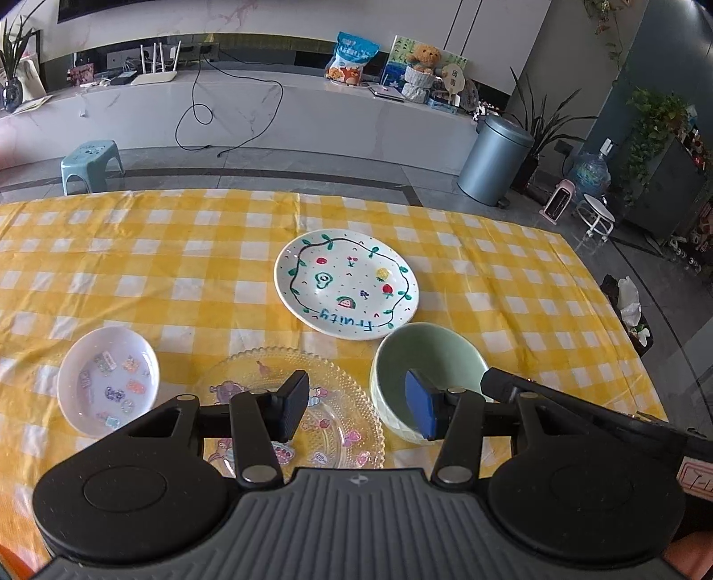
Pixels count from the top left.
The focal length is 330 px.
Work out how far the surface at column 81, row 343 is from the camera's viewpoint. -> 20.1 centimeters
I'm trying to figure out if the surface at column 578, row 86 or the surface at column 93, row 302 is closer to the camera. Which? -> the surface at column 93, row 302
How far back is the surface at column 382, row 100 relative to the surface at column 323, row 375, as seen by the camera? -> 95.0 centimeters
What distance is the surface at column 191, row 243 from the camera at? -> 31.9 centimeters
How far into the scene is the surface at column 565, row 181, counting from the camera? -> 146.9 centimeters
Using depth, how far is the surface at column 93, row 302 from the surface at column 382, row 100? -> 131.0 centimeters
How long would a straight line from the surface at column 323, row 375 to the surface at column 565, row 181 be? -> 180.9 centimeters
